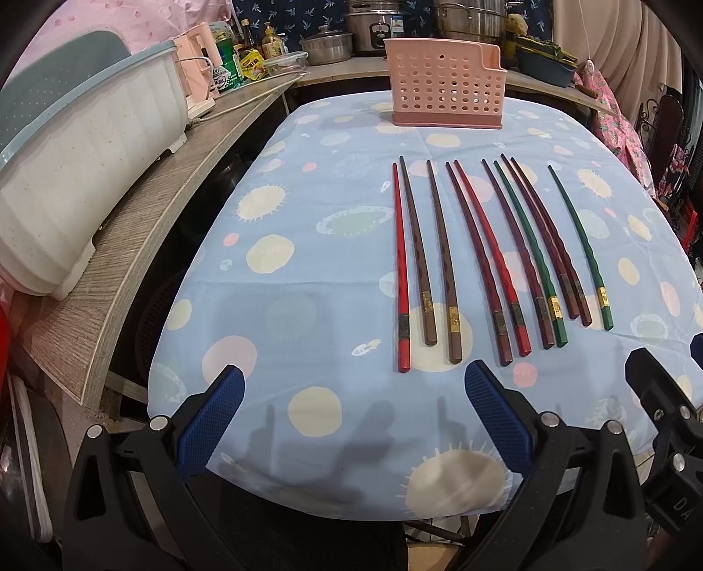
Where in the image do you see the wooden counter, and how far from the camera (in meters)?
(132, 246), 0.191 meters

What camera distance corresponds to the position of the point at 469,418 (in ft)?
0.46

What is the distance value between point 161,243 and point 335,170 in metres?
0.21

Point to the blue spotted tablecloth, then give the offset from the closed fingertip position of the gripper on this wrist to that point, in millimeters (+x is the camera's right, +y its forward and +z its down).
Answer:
(286,308), offset (-51, 75, -17)

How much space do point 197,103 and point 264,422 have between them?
0.68 meters

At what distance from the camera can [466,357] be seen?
0.16 meters

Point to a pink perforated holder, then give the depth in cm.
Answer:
[444,95], 31.0 cm

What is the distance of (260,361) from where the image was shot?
18.2 centimetres

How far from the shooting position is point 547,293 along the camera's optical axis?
0.17 meters

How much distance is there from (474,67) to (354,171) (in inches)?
9.88

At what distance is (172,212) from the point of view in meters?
0.22

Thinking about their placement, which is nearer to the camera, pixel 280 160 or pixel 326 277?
pixel 326 277

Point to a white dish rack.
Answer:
(75, 176)

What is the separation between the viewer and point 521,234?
0.682ft

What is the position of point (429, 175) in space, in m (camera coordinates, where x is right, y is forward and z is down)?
(0.086, 0.275, -0.123)

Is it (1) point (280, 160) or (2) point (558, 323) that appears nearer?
(2) point (558, 323)

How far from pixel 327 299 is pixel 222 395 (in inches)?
4.87

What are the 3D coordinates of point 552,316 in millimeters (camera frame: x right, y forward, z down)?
(151, 163, 24)

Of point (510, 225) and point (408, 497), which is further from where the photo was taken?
point (510, 225)

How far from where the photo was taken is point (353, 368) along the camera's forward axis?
171mm

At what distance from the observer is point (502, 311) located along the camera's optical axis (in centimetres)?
17.2
